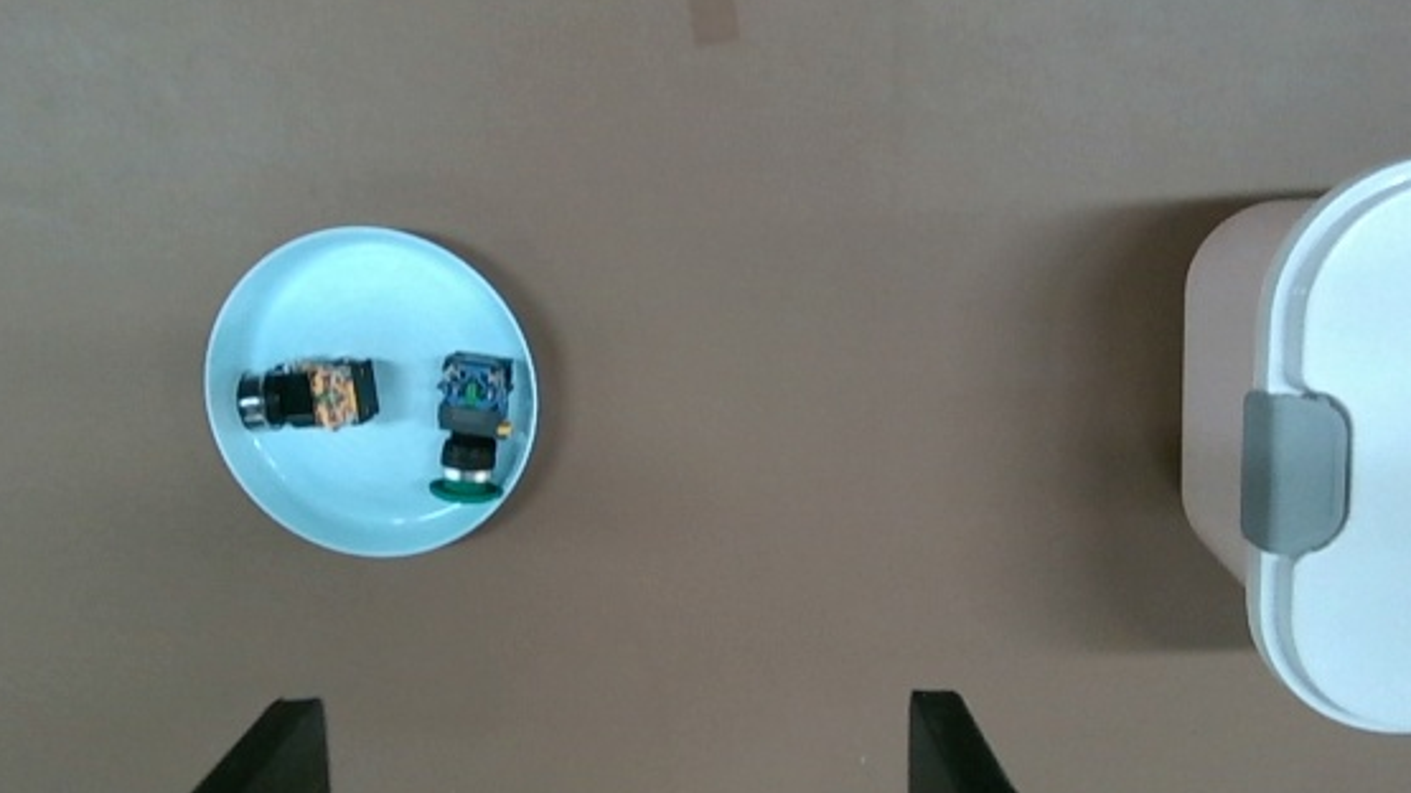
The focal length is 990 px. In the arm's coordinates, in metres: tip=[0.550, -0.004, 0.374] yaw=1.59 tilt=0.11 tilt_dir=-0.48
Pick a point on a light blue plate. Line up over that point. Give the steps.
Light blue plate: pixel (377, 293)
Where the gripper would land: (706, 324)
Offset right in the image ≈ -0.181 m
Offset up in the image ≈ 0.020 m
Image right, in the arm's axes = (cos(yaw), sin(yaw)) = (cos(1.59), sin(1.59)) = (-0.019, 1.000)
Image up, in the arm's axes = (-sin(yaw), cos(yaw)) = (-1.000, -0.019)
Move = offset right * image right + offset up * image up = -0.181 * (-0.019, 1.000) + 0.020 * (-1.000, -0.019) = (-0.017, -0.181) m
Goal = tip + move = (0.550, -0.004) + (-0.017, -0.181) = (0.533, -0.185) m
Length of the move = sqrt((-0.017)^2 + (-0.181)^2) = 0.182 m
Already lined up (within 0.02 m)? 0.182 >= 0.02, so no
